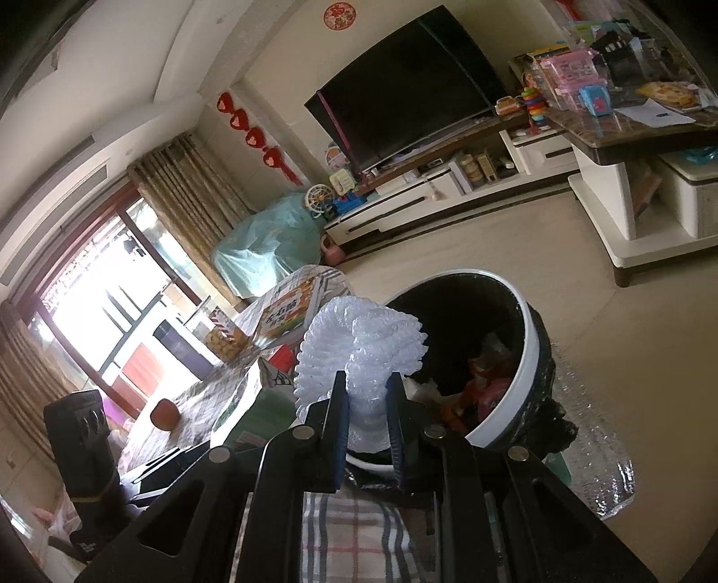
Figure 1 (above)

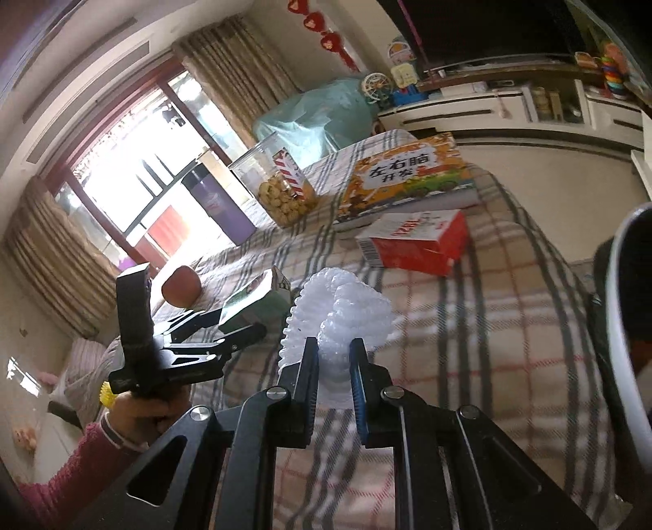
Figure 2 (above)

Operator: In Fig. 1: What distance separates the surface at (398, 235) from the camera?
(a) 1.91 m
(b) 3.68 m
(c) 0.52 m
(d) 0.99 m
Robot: a
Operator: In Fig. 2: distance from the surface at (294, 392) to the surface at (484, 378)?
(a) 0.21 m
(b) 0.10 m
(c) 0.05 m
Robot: b
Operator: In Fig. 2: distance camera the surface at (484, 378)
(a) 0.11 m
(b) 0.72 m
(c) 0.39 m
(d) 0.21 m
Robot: a
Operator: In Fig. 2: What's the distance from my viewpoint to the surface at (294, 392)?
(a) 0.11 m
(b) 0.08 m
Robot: b
